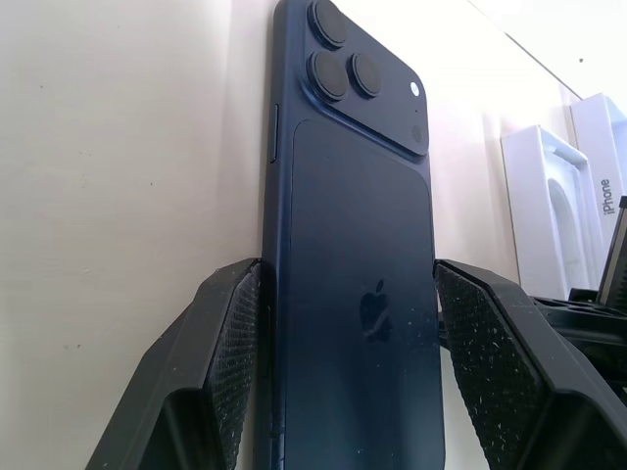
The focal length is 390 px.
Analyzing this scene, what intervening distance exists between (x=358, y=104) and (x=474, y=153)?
0.101 meters

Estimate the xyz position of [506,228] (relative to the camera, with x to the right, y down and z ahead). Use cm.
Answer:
(10.8, -0.5, 21.3)

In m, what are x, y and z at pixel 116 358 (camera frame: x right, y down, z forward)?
(-0.041, 0.025, 0.079)

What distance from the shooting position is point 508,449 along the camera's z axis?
66mm

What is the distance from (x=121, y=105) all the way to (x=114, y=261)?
0.037 meters

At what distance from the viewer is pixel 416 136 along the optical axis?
0.153 meters

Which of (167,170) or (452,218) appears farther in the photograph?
(452,218)

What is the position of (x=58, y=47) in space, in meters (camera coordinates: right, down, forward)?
(-0.056, -0.042, 0.083)

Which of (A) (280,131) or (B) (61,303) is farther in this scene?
(A) (280,131)

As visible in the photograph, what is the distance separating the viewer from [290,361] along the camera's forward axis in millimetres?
94

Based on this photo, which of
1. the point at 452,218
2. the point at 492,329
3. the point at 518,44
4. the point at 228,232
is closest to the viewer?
the point at 492,329

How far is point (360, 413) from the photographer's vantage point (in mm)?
107

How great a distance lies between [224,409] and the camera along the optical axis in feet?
0.221

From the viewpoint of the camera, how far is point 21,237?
74 millimetres

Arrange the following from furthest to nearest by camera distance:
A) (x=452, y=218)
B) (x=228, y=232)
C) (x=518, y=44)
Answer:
(x=518, y=44) > (x=452, y=218) > (x=228, y=232)

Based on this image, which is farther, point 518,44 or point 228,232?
point 518,44

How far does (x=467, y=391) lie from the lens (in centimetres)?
8.3

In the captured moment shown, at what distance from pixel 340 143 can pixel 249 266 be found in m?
0.052

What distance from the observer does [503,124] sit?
0.233m

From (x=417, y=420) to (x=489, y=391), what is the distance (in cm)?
6.1

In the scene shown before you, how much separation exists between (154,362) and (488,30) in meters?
0.271

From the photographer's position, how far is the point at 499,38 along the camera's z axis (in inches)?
9.86
